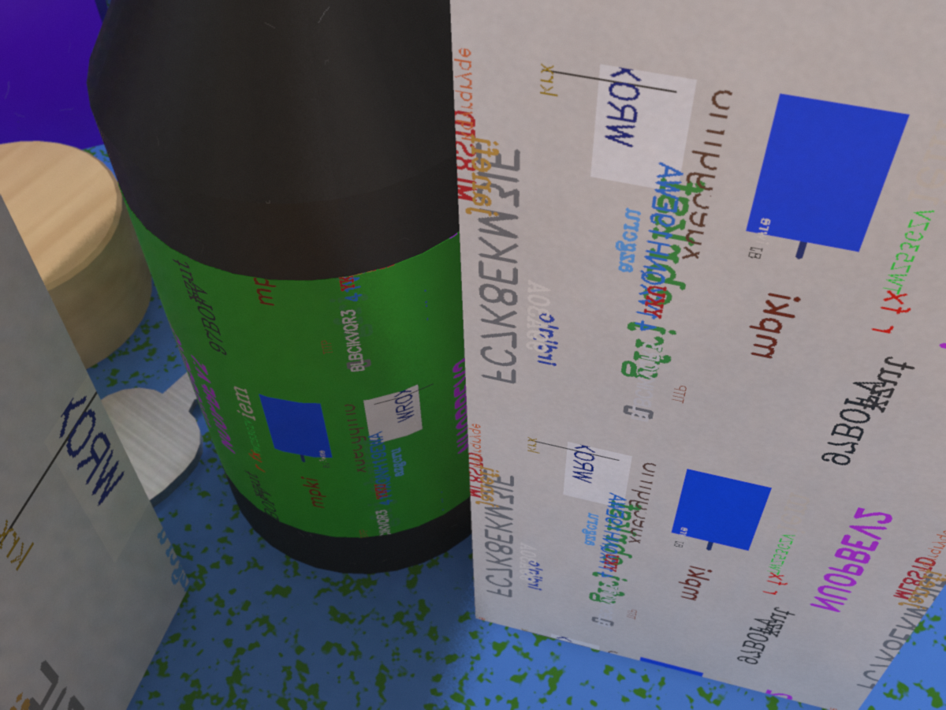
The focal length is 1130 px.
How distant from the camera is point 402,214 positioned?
0.479ft

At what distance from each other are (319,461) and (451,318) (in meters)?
0.037

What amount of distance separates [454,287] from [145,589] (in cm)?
8.3

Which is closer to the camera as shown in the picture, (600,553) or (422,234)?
(422,234)

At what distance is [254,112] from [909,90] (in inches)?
2.92

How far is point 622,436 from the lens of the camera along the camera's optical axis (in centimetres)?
15.2

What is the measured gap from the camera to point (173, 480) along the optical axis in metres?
0.229

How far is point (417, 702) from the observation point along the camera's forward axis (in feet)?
0.667

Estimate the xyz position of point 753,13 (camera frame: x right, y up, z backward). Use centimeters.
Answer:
(2.4, 2.9, -9.7)

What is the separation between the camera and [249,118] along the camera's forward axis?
136mm

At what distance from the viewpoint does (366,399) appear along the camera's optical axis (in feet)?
0.569

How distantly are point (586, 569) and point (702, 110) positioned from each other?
98 mm

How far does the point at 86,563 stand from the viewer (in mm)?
176

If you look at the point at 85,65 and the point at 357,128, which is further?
the point at 85,65

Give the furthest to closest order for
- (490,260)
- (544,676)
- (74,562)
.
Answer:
(544,676)
(74,562)
(490,260)

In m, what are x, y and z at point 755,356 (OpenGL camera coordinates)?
(0.033, 0.000, -0.132)

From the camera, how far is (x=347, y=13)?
5.23 inches

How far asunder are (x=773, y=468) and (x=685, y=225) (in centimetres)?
4.5

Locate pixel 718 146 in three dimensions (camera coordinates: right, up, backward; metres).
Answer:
(0.024, 0.020, -0.109)

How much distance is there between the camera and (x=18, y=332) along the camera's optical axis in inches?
5.71

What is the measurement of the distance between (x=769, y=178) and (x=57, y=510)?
4.39 inches

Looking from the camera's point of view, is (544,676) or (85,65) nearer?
(544,676)

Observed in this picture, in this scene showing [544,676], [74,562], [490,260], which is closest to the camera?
[490,260]
